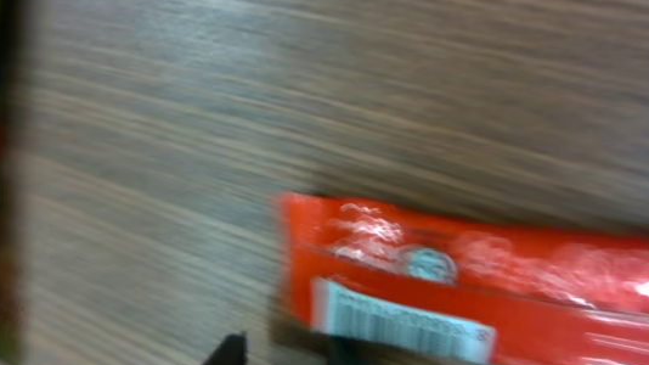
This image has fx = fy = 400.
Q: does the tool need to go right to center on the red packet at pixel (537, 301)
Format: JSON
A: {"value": true}
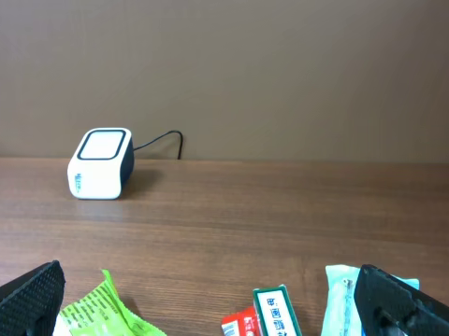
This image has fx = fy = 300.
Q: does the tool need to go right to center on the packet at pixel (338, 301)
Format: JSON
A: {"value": true}
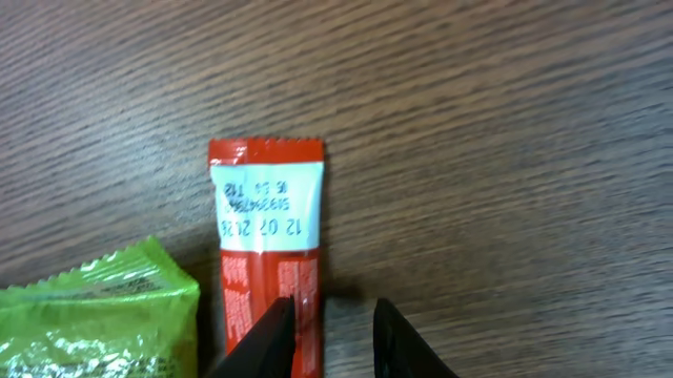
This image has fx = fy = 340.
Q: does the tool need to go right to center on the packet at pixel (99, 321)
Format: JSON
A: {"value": false}
